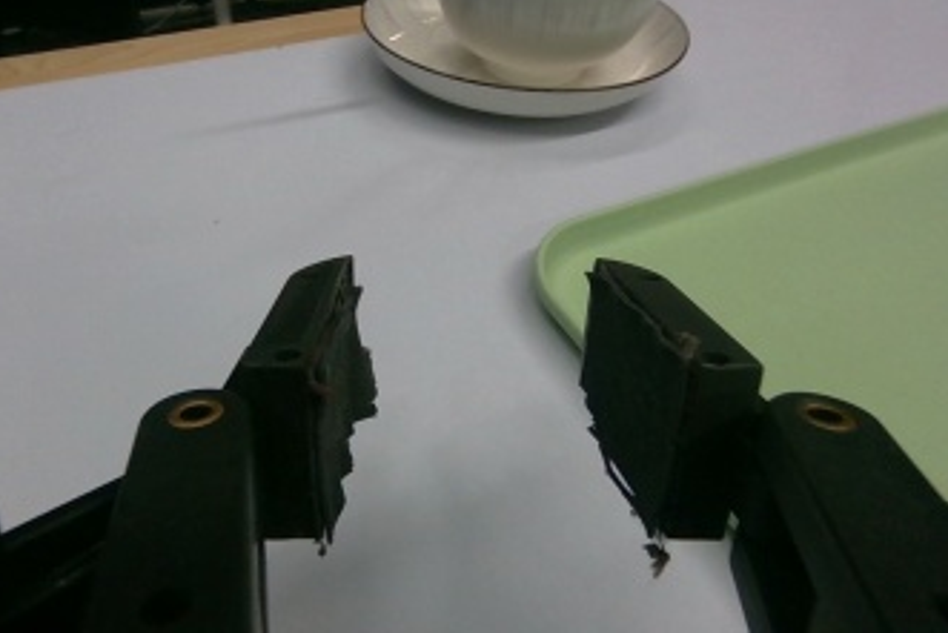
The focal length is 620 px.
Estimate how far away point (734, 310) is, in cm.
22.1
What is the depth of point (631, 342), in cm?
8.7
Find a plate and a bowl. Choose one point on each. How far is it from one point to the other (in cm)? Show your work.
Plate: pixel (459, 87), depth ≈ 29.4 cm
Bowl: pixel (542, 10), depth ≈ 27.9 cm
Offset in the image plane ≈ 4.7 cm
Depth offset = 29.4 - 27.9 = 1.5 cm
Straight-line distance = sqrt(offset in the image plane^2 + depth offset^2) = sqrt(4.7^2 + 1.5^2) = 4.9 cm
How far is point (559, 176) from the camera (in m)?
0.289
